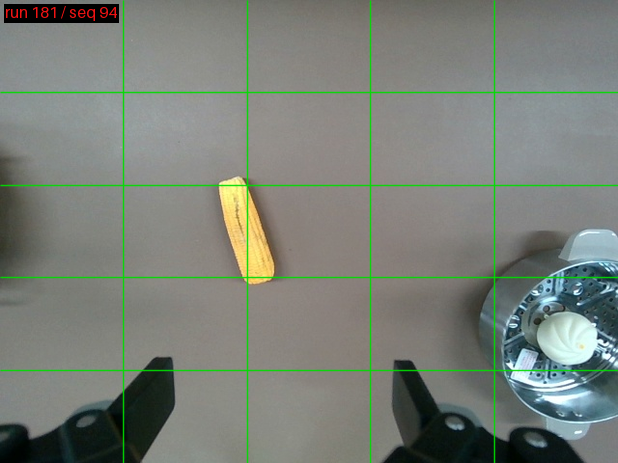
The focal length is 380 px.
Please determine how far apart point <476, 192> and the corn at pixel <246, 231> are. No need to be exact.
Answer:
Looks like 0.34 m.
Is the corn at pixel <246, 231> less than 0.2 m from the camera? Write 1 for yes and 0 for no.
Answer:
0
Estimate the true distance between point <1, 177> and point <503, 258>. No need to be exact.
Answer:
0.76 m
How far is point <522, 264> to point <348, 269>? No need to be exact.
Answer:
Somewhere around 0.26 m.
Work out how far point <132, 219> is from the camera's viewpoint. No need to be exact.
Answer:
0.56 m or so.
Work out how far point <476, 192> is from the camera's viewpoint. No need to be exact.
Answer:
It's roughly 0.55 m from the lens.
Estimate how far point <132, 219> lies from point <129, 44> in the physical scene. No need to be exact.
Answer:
Roughly 0.25 m in a straight line.
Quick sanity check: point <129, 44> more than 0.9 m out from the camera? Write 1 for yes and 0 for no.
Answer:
0
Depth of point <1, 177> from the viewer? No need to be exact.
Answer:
0.55 m, roughly.
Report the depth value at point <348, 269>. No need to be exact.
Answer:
Somewhere near 0.57 m.
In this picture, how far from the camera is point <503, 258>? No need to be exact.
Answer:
I'd say 0.56 m.
